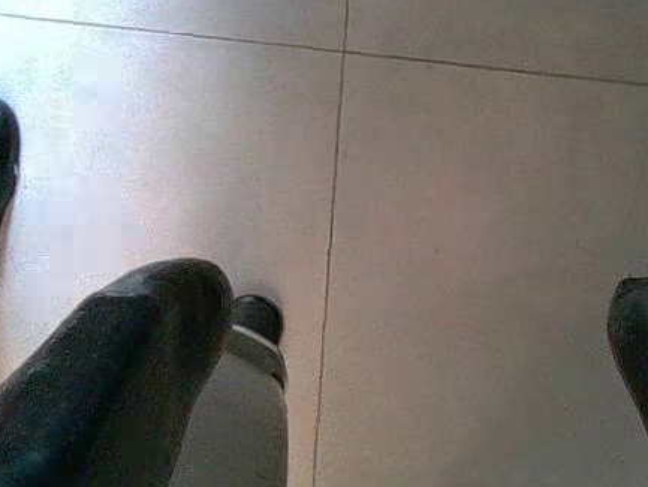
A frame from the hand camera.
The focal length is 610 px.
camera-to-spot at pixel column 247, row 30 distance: 61 centimeters
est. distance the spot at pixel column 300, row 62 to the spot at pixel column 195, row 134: 13 centimeters
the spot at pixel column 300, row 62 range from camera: 62 centimeters
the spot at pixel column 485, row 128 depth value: 64 centimeters
